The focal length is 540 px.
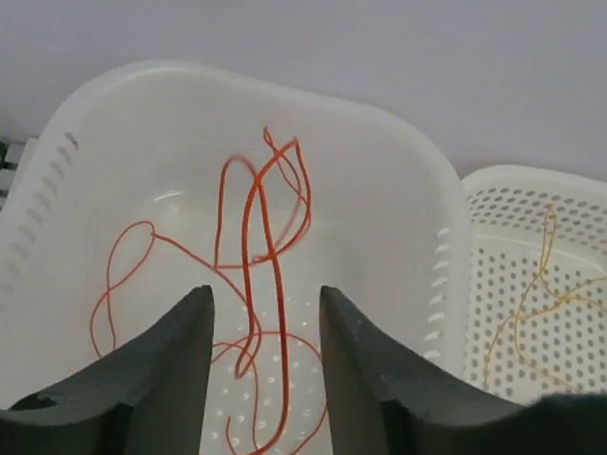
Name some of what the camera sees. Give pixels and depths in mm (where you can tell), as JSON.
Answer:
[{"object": "orange cable", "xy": [559, 299]}, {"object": "red cable", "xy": [266, 219]}, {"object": "tub", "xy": [377, 167], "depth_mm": 413}]

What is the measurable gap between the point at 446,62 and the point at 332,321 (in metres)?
0.30

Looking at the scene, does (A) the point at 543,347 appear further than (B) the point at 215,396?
Yes

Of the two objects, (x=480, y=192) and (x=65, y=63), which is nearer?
(x=65, y=63)

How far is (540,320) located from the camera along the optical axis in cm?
49.8

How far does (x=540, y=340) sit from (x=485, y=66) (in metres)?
0.26

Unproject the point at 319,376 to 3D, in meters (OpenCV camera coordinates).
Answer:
(0.013, 0.125, 0.452)

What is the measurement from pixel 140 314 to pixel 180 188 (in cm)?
11.9

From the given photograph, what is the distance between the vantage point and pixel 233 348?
45.2cm

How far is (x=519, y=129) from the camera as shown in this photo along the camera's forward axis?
427 mm

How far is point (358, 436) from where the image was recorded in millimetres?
82

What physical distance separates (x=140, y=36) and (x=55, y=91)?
115 mm

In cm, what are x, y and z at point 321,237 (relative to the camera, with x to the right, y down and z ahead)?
(1.6, 1.0, 50.1)

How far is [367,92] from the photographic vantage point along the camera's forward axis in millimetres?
403

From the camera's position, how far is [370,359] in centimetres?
9.3

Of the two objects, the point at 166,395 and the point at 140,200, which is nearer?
the point at 166,395

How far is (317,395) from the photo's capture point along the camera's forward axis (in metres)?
0.45

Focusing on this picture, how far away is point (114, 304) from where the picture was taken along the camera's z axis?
1.482ft
